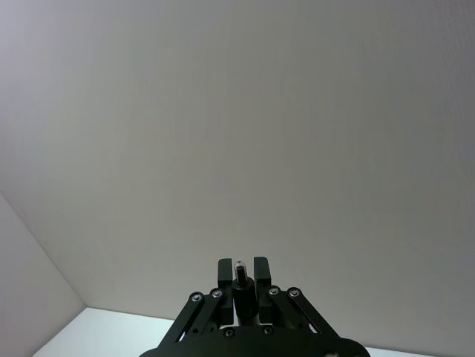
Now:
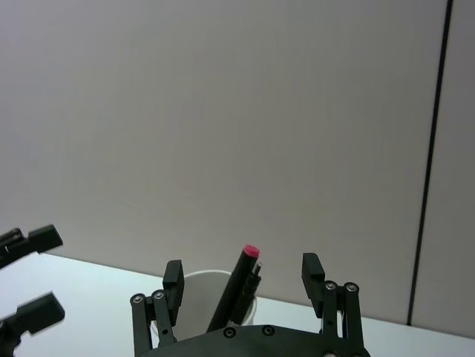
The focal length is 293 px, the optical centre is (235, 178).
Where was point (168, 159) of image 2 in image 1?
[233, 222]
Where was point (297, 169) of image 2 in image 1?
[377, 207]
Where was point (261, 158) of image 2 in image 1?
[329, 203]
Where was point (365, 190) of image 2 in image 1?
out of view
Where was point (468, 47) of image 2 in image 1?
out of view
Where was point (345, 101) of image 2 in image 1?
[415, 116]
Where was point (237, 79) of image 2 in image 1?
[272, 129]
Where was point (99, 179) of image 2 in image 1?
[179, 250]
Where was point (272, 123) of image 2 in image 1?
[328, 163]
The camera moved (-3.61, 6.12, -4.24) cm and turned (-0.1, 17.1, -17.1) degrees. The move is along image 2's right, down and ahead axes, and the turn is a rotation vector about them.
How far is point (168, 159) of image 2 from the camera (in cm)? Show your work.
Same point in image 1: (233, 222)
Lens distortion: small
Without the rotation = (233, 222) rotated by (0.1, -17.1, 17.1) degrees = (130, 208)
Shift in y = 208 - 159 = 49 px
Pixels from centre = 208 - 178 = 30 px
Depth = (focal length · move down - pixels from centre · move ahead) / shift = (293 · 6.12 - 30 · (-4.24)) / 49 = (1793.16 - (-127.2)) / 49 = 1920.36 / 49 = 39.2 cm
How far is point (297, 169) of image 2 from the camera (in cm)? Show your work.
Same point in image 1: (377, 207)
Lens distortion: small
Without the rotation = (377, 207) rotated by (0.1, -17.1, 17.1) degrees = (268, 229)
Shift in y = 229 - 169 = 60 px
Pixels from centre = 229 - 178 = 51 px
Depth = (focal length · move down - pixels from centre · move ahead) / shift = (293 · 6.12 - 51 · (-4.24)) / 60 = (1793.16 - (-216.24)) / 60 = 2009.4 / 60 = 33.5 cm
